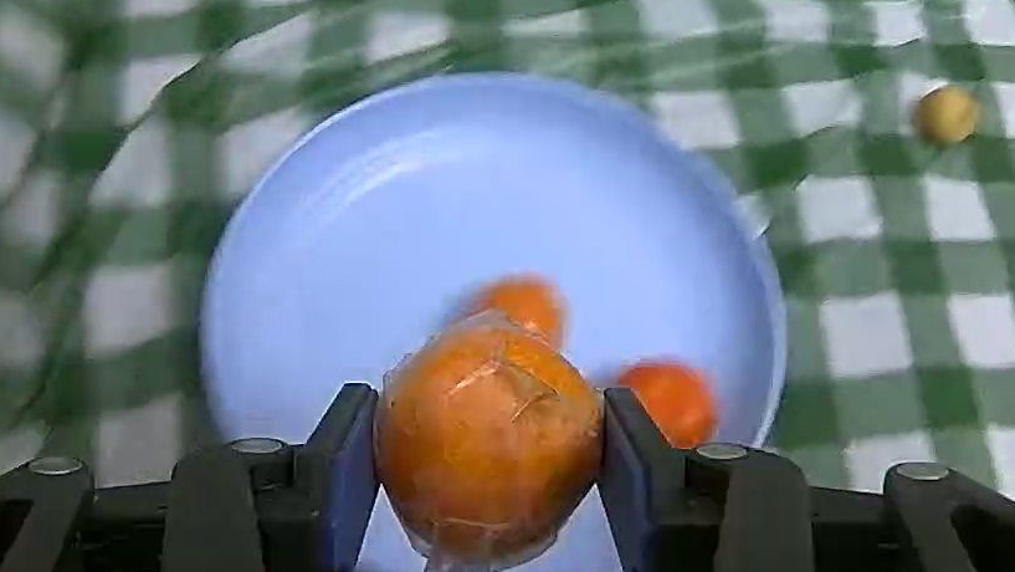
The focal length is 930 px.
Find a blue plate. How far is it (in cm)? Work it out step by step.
Pixel: (441, 187)
Edges: (214, 256), (772, 260)
Apparent size = √((772 - 214)² + (260 - 256)²) = 558 px
Physical size ≈ 20.1 cm
Distance from the camera = focal length · physical size / apparent size = 930 · 20.1 / 558 = 33.5 cm
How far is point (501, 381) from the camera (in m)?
0.130
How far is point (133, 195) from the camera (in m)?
0.346
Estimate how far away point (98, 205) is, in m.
0.339
